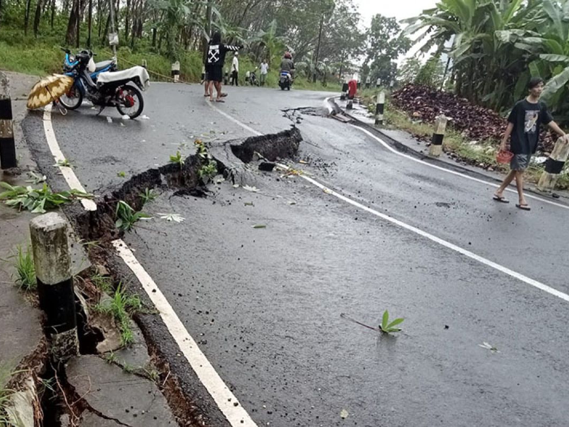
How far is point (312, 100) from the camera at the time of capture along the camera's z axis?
19.0 meters

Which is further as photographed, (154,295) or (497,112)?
(497,112)

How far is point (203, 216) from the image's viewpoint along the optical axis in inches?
216

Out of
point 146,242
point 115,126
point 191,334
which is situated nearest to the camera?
point 191,334

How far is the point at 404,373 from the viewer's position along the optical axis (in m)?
3.20

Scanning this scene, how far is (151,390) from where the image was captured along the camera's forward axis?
2.57m

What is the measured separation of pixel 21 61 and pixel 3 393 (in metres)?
15.8

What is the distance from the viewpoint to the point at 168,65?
76.3 feet

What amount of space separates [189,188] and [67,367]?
12.9ft

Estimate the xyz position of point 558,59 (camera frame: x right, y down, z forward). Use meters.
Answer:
(6.51, -3.66, 11.01)

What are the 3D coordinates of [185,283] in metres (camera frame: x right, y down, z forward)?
(-0.85, 0.60, 3.91)

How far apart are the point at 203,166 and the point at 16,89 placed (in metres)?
6.35

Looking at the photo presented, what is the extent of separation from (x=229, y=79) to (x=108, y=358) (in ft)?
81.9

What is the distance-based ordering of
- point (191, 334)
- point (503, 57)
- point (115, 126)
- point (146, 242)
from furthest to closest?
point (503, 57)
point (115, 126)
point (146, 242)
point (191, 334)

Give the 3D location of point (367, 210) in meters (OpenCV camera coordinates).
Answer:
(1.20, -0.05, 6.61)

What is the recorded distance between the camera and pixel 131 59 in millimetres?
20704

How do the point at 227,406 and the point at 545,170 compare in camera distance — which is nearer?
the point at 227,406

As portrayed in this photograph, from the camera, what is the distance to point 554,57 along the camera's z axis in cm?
1113

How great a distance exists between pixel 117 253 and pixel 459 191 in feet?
20.5

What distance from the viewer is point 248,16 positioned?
134 feet

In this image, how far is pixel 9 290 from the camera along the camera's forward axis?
2.96 metres

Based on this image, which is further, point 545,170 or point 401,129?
point 401,129

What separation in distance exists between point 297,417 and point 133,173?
399cm
